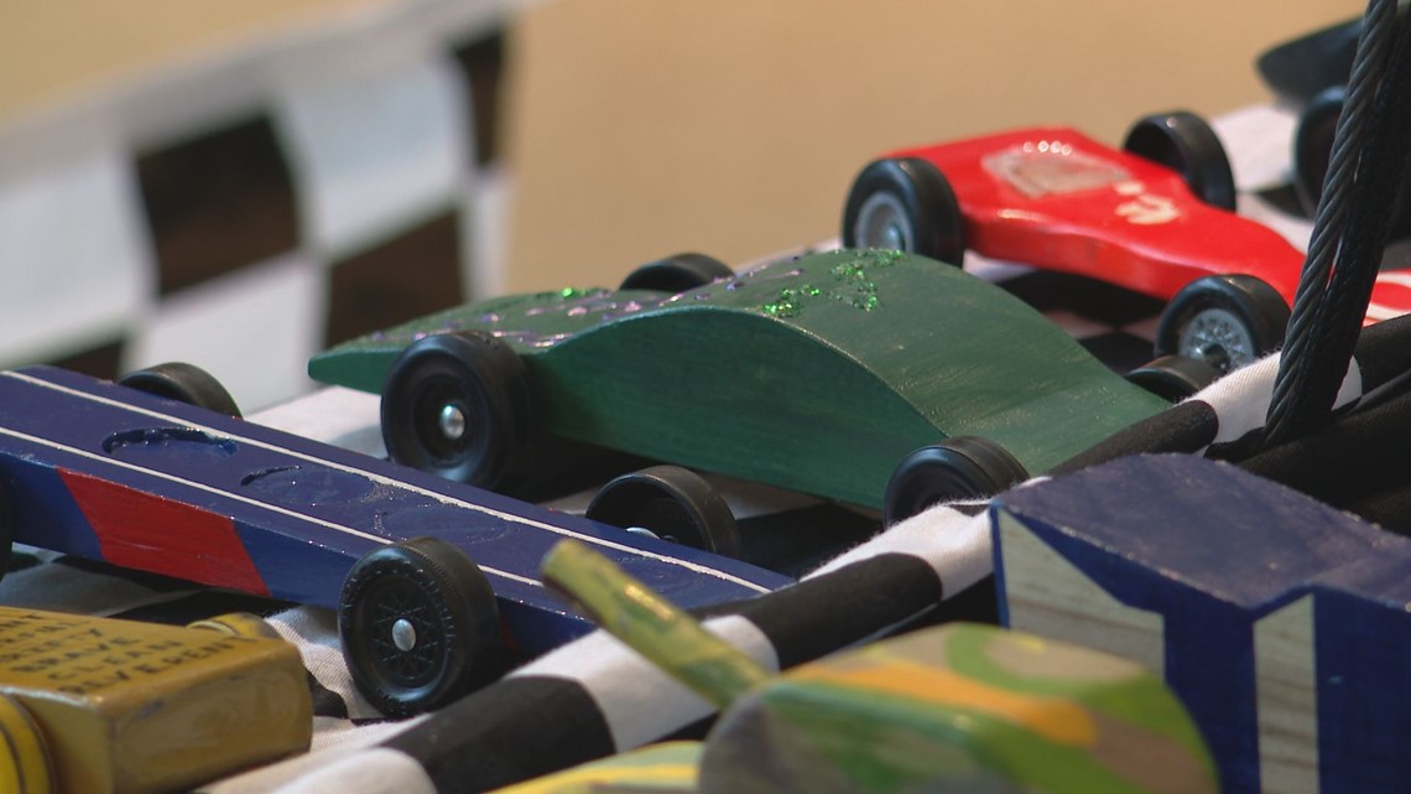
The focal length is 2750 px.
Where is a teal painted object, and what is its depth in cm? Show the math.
Position in the image: (789, 370)
Endpoints: (316, 356), (1162, 405)
Apparent size = sqrt((1162 - 316)^2 + (405 - 356)^2) = 847 px
Physical size ≈ 15.9 cm
Depth = focal length * physical size / apparent size = 2750 * 15.9 / 847 = 51.6 cm
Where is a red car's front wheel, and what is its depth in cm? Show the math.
Position in the image: (905, 211)
Endpoints: (848, 192), (964, 231)
Apparent size = sqrt((964 - 848)^2 + (231 - 192)^2) = 122 px
Physical size ≈ 2.7 cm
Depth = focal length * physical size / apparent size = 2750 * 2.7 / 122 = 60.9 cm
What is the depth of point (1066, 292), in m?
0.63
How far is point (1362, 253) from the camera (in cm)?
43.7
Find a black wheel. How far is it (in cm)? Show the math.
Position in the image: (416, 624)
Endpoints: (405, 715), (427, 539)
Apparent size = sqrt((427 - 405)^2 + (715 - 539)^2) = 177 px
Physical size ≈ 2.9 cm
Depth = focal length * physical size / apparent size = 2750 * 2.9 / 177 = 45.1 cm
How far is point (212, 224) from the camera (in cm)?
92.7
